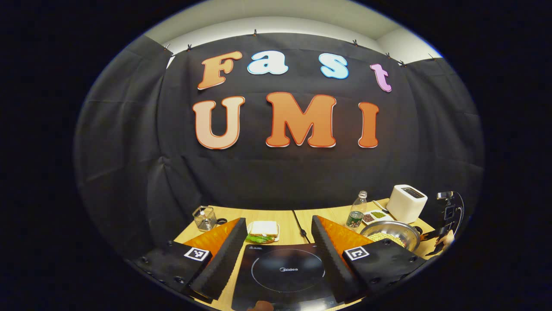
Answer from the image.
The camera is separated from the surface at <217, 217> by 52 centimetres.
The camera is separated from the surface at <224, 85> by 60 centimetres.
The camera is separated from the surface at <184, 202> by 68 centimetres.
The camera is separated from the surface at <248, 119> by 62 centimetres.
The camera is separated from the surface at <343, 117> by 61 centimetres.
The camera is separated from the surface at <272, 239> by 37 centimetres.
